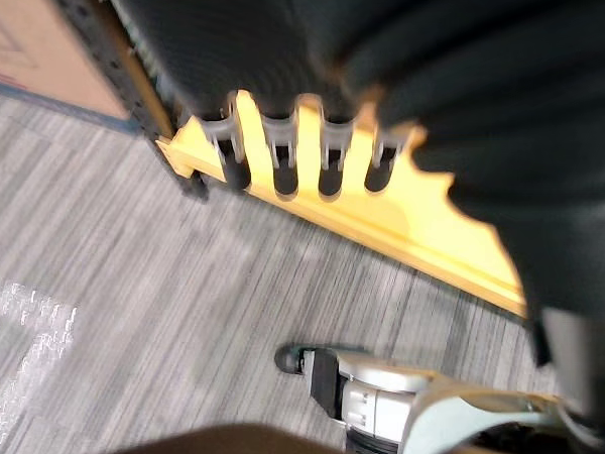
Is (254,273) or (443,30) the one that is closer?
(443,30)

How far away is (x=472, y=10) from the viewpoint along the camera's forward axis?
0.216 feet

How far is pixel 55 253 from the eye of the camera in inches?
23.46

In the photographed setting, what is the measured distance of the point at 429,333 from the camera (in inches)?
22.31

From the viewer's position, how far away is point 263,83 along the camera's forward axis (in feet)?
0.312

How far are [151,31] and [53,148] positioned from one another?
2.512ft

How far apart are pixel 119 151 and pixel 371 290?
0.589 m

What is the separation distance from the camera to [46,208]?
2.042ft

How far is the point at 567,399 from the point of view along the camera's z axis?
114mm

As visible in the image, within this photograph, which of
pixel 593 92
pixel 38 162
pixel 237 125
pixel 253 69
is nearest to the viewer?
pixel 593 92

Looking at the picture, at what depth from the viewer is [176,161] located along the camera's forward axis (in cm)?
55.8

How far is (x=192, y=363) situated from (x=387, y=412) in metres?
0.383

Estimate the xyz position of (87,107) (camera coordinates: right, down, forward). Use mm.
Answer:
(-454, -252, 676)

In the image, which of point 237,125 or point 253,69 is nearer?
point 253,69

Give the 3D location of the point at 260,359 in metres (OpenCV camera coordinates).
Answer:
(-0.075, 0.240, 0.545)

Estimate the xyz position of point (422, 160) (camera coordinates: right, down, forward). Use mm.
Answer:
(41, -23, 104)

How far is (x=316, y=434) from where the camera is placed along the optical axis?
1.684ft

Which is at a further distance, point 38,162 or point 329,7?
point 38,162

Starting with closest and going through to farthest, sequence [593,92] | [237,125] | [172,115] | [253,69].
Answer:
[593,92] < [253,69] < [237,125] < [172,115]

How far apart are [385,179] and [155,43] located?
6.14 inches

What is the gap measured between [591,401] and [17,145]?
916 mm

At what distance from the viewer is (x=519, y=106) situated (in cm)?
7.4

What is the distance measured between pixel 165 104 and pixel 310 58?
0.442 meters
